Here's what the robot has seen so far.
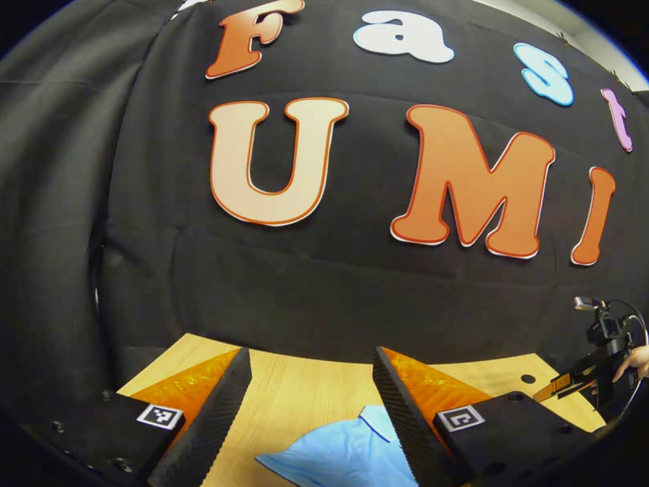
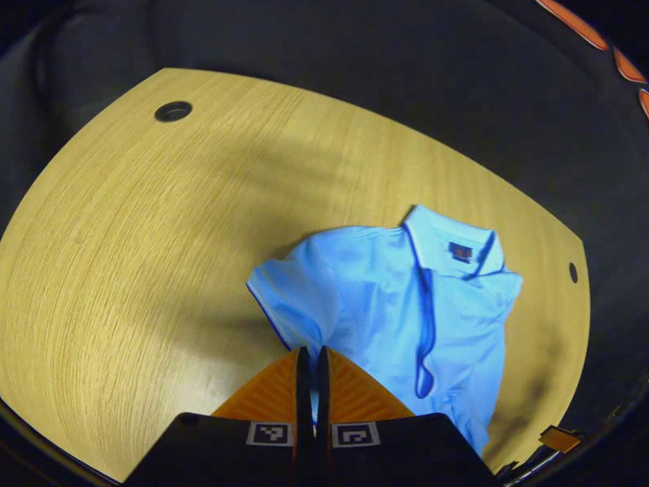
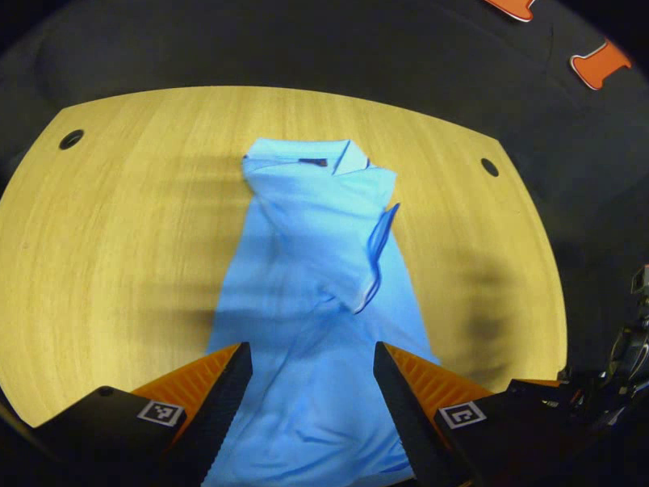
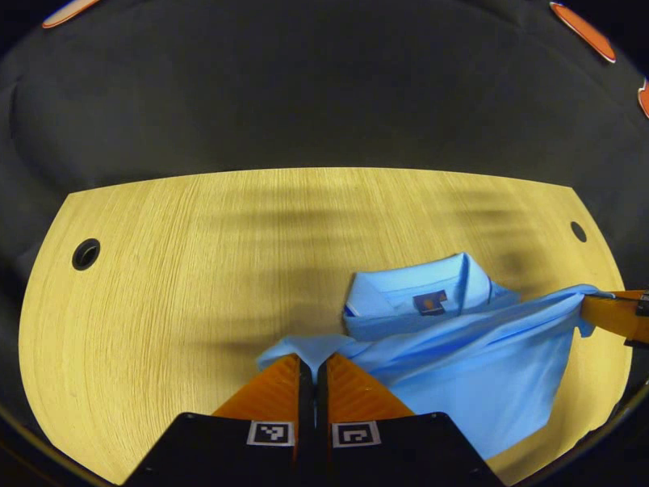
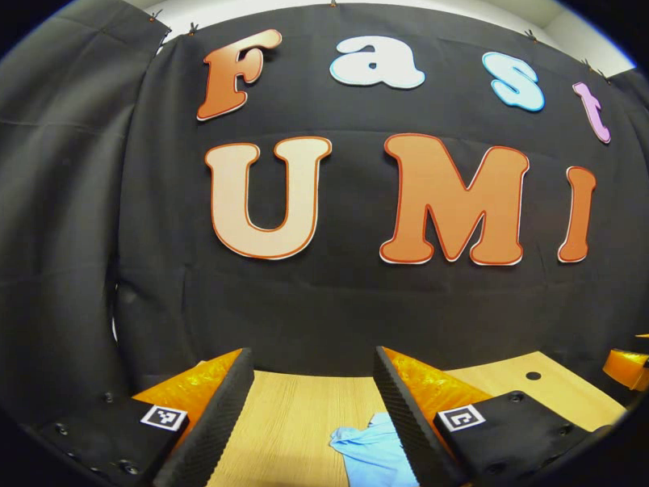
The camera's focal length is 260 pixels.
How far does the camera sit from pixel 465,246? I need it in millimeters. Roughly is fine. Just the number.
475
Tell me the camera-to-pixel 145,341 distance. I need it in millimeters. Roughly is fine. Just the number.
558
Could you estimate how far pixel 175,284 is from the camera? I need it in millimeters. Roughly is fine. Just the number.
634
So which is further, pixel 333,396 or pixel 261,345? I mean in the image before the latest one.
pixel 261,345
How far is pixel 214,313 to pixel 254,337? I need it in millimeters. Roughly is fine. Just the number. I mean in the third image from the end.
50
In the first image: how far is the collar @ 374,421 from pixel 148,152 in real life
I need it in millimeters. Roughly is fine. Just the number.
864
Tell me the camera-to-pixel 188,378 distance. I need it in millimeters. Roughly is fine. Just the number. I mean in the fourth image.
204
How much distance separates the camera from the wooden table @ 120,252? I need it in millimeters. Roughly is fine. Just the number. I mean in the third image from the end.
233
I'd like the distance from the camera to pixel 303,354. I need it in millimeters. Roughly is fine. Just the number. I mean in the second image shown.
126
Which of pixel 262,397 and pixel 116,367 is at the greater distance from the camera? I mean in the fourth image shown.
pixel 116,367
